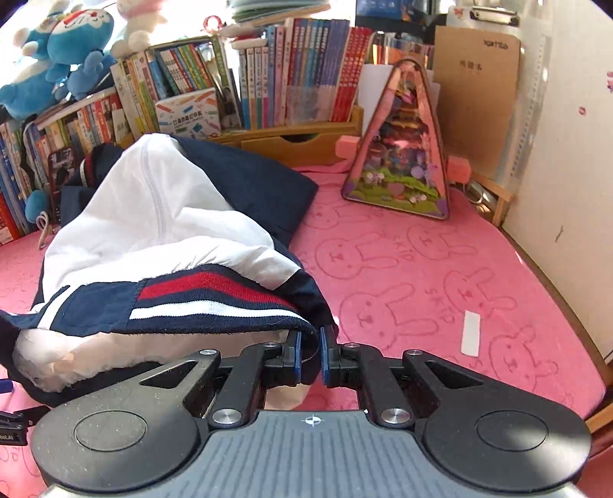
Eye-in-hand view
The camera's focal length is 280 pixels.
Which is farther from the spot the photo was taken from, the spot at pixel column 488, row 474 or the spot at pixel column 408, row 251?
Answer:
the spot at pixel column 408, row 251
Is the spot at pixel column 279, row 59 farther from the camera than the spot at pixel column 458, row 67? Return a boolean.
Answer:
true
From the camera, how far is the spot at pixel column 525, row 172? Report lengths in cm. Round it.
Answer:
35cm
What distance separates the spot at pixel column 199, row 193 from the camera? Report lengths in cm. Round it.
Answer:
33cm
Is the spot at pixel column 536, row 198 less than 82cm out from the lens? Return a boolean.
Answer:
true
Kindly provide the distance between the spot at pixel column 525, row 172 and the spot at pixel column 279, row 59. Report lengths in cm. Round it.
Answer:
48cm
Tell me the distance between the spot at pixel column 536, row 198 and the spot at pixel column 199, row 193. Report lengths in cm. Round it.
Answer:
49cm
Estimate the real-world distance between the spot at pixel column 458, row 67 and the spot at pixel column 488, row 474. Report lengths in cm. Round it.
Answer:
56cm
